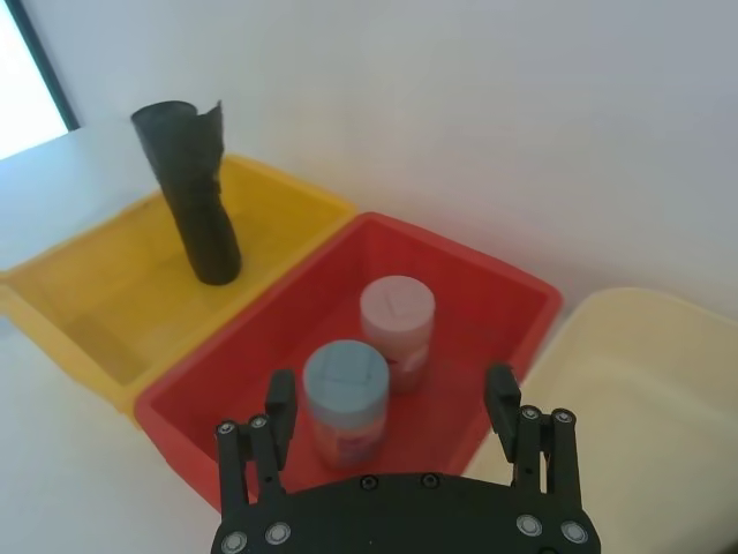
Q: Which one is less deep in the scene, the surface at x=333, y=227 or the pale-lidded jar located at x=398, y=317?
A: pale-lidded jar located at x=398, y=317
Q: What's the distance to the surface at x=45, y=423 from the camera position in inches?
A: 13.4
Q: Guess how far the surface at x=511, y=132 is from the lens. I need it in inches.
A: 14.6
